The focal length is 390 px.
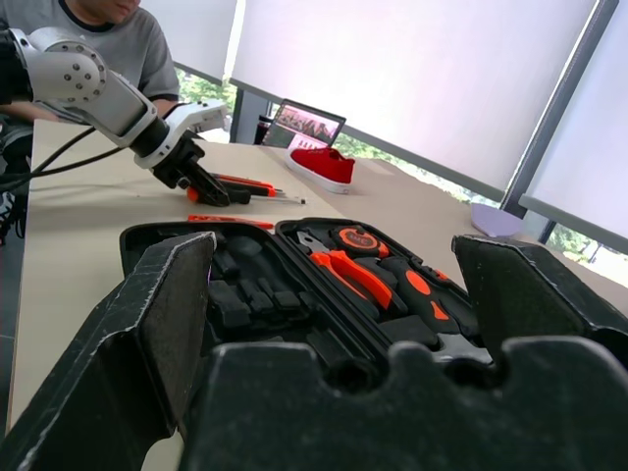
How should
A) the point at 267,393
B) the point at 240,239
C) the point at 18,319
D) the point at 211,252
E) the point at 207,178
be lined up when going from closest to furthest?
the point at 267,393 < the point at 211,252 < the point at 18,319 < the point at 240,239 < the point at 207,178

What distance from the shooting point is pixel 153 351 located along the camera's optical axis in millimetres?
61

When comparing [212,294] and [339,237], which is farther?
[339,237]

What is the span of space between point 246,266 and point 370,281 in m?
0.112

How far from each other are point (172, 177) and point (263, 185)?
14.6 cm

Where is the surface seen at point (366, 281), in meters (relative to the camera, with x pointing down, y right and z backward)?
(0.045, 0.052, -0.355)

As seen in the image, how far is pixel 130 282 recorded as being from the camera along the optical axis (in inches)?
2.60

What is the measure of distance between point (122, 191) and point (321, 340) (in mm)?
329

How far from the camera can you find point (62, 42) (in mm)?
319

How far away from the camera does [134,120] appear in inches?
15.36

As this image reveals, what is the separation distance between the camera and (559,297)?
6.3 cm

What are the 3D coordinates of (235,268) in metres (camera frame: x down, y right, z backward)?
(0.031, -0.063, -0.335)

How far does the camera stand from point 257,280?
0.324 m

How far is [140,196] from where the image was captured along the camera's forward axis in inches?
18.62

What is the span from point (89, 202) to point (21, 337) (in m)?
0.214

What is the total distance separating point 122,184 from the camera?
19.26 inches

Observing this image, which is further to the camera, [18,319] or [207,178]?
[207,178]

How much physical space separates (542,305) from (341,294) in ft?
0.824

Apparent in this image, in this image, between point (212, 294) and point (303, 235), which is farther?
point (303, 235)

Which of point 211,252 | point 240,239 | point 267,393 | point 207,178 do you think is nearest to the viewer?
point 267,393

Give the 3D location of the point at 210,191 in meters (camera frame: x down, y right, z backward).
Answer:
(-0.050, -0.122, -0.479)

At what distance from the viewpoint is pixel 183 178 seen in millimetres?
458

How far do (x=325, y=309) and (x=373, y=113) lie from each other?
93.6 cm
